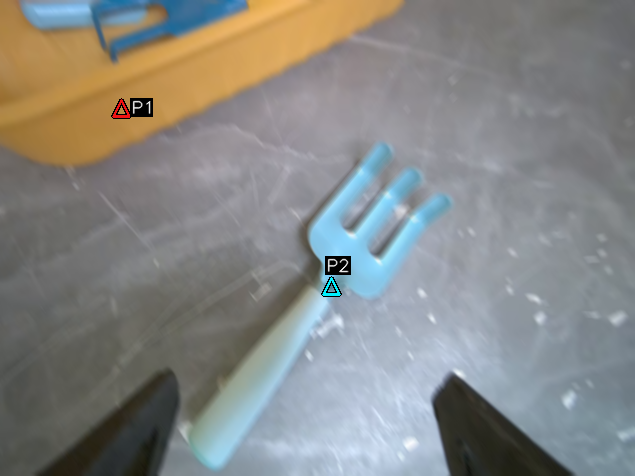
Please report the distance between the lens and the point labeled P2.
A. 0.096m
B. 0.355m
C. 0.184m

C.

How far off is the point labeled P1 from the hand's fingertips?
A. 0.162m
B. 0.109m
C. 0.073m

A.

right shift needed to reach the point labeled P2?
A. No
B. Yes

B.

